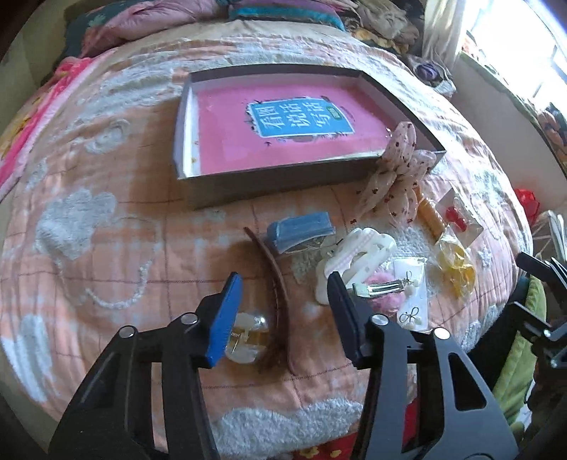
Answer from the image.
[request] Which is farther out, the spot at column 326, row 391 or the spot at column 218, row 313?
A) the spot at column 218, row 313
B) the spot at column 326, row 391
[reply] B)
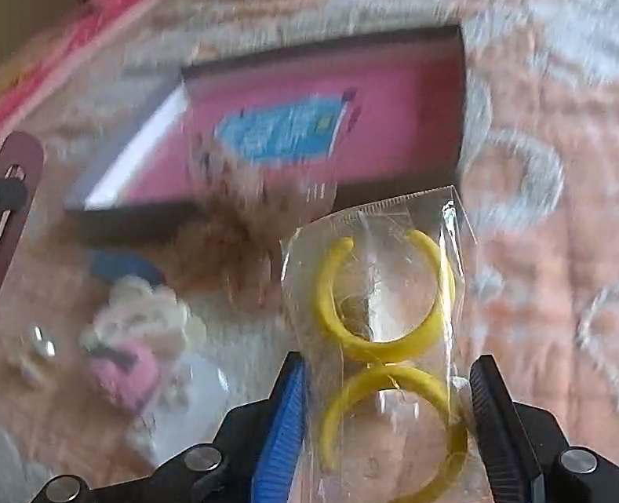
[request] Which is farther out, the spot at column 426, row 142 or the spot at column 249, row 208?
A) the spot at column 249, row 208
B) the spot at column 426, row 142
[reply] B)
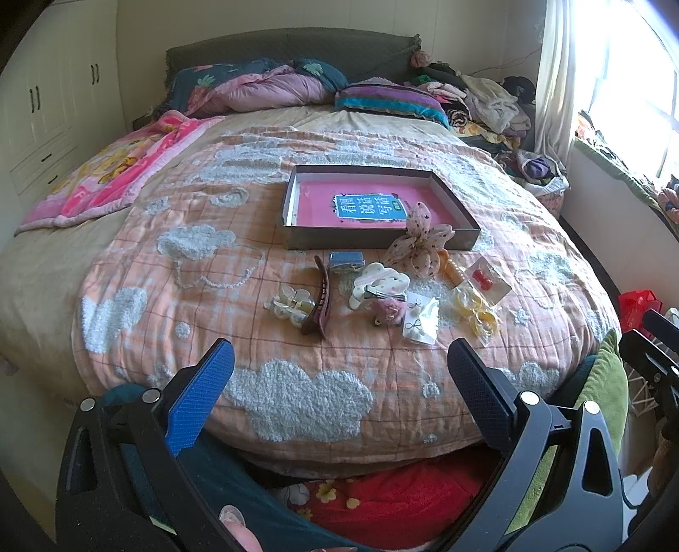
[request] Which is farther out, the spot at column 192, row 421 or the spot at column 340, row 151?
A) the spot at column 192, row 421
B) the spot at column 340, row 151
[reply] B)
